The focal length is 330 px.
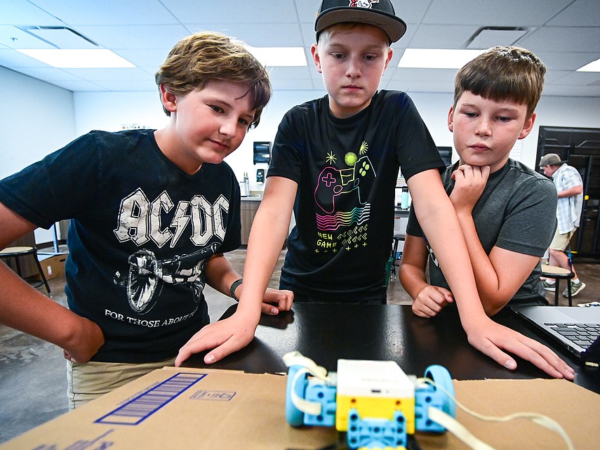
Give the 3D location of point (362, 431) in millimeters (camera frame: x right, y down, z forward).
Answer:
(58, 188, 293)

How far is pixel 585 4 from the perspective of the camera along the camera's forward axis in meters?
2.71

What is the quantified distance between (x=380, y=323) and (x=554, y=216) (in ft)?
1.89

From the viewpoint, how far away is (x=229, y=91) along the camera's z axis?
0.81 metres

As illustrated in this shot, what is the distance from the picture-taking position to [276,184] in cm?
89

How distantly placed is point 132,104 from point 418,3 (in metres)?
5.32

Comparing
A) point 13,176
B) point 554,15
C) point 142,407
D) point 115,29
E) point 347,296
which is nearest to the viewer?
point 142,407

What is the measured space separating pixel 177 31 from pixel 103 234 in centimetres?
368

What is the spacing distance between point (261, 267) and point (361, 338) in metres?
0.27

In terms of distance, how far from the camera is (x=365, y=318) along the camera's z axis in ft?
2.29

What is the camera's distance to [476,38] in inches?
137

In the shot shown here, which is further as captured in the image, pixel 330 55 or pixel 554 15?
pixel 554 15

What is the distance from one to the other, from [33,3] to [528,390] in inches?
175

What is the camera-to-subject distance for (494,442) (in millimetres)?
301

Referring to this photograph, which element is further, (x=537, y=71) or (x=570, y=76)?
(x=570, y=76)

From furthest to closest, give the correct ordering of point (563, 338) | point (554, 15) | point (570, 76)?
point (570, 76)
point (554, 15)
point (563, 338)

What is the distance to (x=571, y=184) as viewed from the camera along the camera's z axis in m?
3.65

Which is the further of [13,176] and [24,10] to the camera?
[24,10]

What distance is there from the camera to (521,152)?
5.46 metres

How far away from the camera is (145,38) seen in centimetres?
395

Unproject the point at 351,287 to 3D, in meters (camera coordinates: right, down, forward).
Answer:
(0.16, 0.19, 0.99)

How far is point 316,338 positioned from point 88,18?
13.7ft

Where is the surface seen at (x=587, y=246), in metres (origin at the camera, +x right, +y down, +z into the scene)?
(4.77, 0.35, 5.14)
